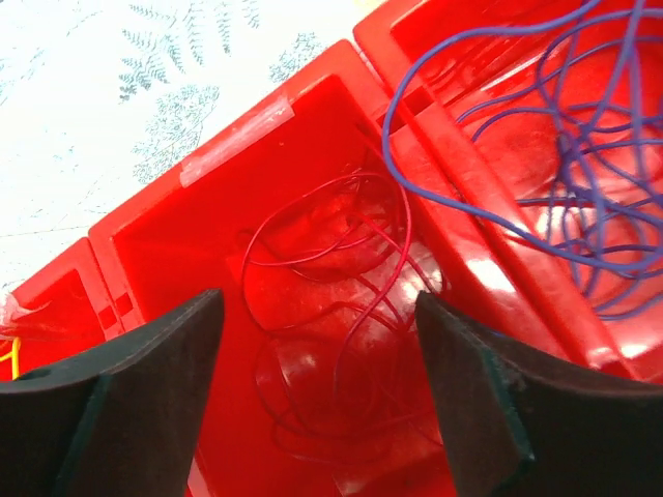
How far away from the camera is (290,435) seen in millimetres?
176

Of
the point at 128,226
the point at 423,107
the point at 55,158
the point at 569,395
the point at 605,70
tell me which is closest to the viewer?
the point at 569,395

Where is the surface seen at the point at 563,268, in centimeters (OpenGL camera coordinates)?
(6.2, -0.4, -10.4)

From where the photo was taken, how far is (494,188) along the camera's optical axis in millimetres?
109

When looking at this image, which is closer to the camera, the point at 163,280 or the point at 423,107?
the point at 423,107

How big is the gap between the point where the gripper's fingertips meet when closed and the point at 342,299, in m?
0.05

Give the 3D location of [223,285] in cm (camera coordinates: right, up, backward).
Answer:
(-4.8, -1.6, -19.6)

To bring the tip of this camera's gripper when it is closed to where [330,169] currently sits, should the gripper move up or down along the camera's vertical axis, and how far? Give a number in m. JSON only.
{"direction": "up", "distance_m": 0.053}

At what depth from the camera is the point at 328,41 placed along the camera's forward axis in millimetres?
217

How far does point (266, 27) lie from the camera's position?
0.23 m

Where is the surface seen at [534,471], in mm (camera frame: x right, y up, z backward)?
(38, -39, -72)

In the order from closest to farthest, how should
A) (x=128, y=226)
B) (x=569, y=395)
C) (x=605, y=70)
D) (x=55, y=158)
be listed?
(x=569, y=395) < (x=128, y=226) < (x=605, y=70) < (x=55, y=158)

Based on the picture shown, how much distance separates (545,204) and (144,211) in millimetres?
162

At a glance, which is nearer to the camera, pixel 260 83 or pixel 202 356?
pixel 202 356

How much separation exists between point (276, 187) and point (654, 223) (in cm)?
15.2

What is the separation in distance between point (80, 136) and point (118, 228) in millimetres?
162

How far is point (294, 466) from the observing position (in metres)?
0.17

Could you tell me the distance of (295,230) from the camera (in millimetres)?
205

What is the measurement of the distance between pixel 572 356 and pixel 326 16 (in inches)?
8.04

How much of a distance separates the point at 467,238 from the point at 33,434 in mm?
101

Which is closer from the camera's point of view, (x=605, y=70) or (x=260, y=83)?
(x=605, y=70)

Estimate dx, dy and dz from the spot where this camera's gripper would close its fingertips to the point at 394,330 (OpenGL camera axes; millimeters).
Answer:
(34, -18, -39)

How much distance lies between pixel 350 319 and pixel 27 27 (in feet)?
1.04

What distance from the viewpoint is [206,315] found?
135mm

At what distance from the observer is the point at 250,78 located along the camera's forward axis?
0.756ft

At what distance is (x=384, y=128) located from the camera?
116mm

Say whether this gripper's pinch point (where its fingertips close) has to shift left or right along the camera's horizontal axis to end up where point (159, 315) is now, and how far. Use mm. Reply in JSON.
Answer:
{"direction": "left", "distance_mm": 58}
